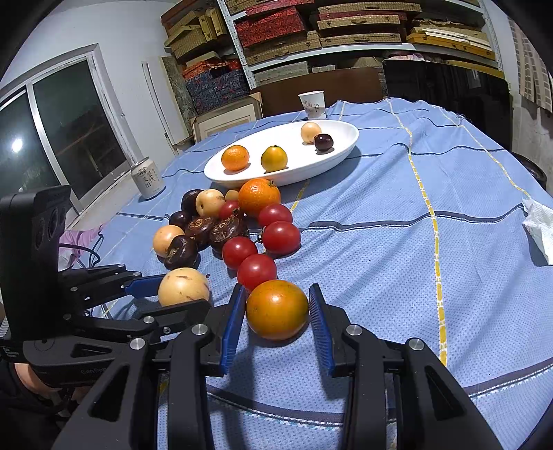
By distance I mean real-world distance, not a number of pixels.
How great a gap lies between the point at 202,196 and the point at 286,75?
1406 millimetres

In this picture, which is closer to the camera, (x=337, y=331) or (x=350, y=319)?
(x=337, y=331)

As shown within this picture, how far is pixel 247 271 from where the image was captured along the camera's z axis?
148 mm

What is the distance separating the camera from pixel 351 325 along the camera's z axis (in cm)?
7.9

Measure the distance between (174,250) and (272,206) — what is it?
0.11 meters

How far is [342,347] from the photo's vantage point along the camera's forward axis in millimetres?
71

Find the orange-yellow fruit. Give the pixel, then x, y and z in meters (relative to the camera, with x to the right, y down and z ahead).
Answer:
(277, 309), at (0.000, 0.039, 0.108)

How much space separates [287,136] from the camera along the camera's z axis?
403mm

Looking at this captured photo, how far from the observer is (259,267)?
0.15 m

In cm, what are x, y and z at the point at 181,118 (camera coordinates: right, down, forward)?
(-80.8, -98.3, 146.0)

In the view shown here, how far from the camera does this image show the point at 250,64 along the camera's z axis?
1136mm

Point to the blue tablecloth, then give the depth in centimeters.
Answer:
[415, 249], 14.0 centimeters

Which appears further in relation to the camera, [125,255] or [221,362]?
[125,255]

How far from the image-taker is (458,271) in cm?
11.1

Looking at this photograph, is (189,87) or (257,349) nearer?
(257,349)

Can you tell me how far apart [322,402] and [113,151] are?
169.2 centimetres

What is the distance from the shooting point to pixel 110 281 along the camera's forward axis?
0.13 metres

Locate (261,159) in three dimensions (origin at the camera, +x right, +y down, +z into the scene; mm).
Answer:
(-22, -106, 284)

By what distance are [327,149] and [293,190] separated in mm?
106
